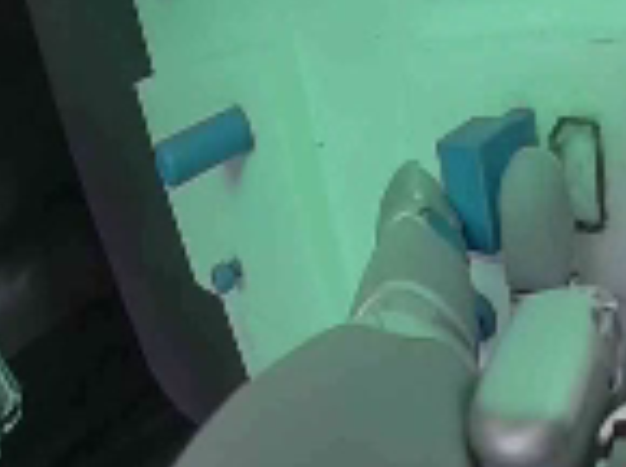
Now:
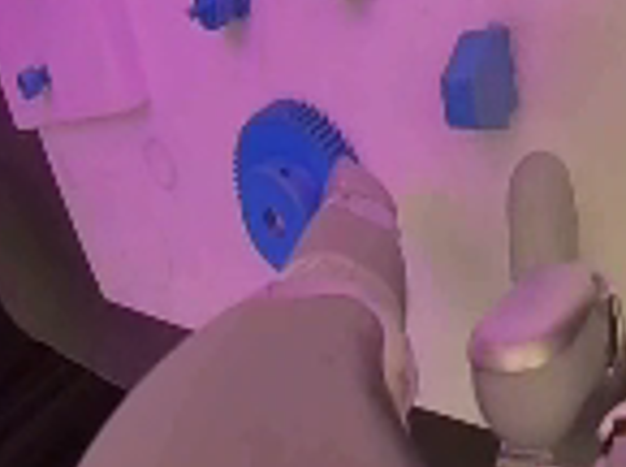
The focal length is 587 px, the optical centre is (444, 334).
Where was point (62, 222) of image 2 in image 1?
[235, 365]
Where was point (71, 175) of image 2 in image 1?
[253, 340]
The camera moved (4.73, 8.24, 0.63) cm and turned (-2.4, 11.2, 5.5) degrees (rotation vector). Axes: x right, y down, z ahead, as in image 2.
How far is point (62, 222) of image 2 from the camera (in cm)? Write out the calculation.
Match in image 1: (235, 365)
Lens distortion: too large to triangulate
Depth by eye ≈ 35.9 cm
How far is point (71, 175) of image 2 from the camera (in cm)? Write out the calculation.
Match in image 1: (253, 340)
Lens distortion: too large to triangulate
Depth by eye ≈ 31.5 cm
